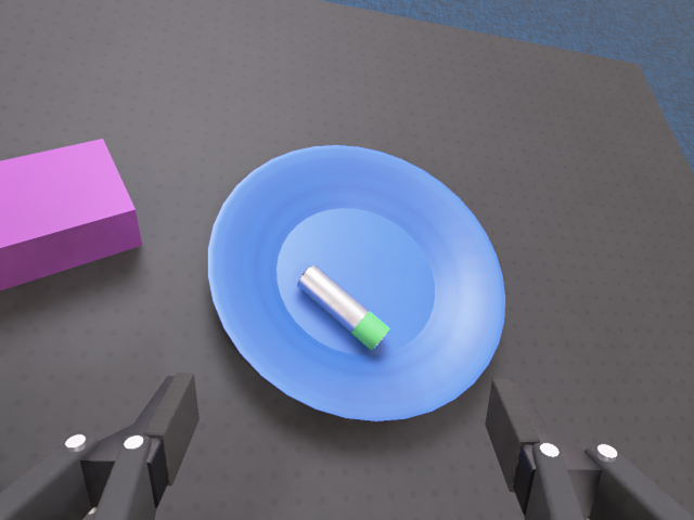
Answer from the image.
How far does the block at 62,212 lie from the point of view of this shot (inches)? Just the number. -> 8.4
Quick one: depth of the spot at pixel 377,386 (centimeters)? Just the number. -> 23.1
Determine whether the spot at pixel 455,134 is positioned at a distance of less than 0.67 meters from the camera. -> Yes
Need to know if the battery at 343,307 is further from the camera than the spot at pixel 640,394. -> No
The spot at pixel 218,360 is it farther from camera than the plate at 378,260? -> No
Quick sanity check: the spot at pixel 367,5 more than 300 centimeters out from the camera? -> No
